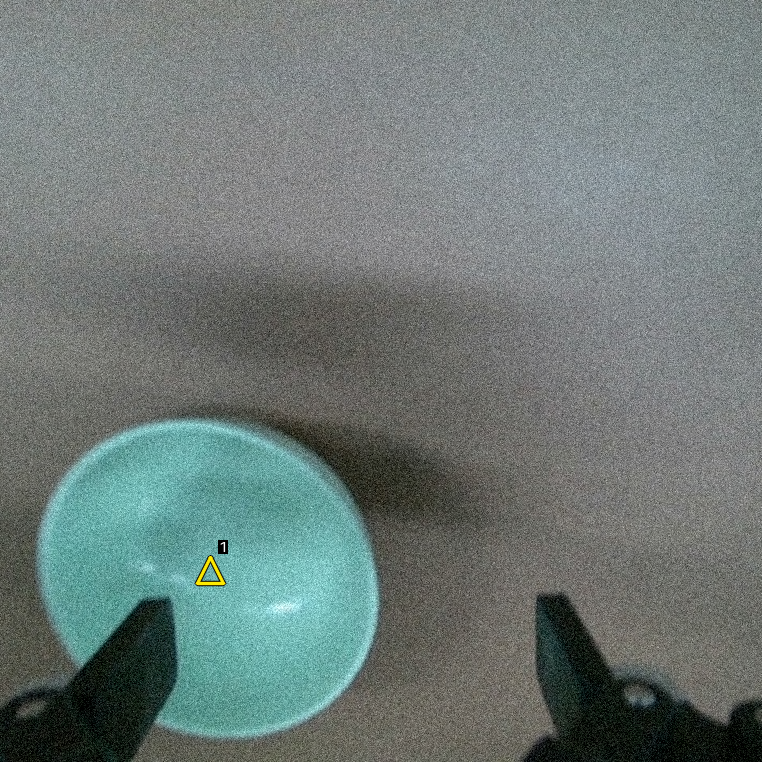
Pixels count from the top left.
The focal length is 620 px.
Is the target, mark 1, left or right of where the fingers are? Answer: left
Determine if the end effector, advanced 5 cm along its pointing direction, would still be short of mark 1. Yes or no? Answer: yes
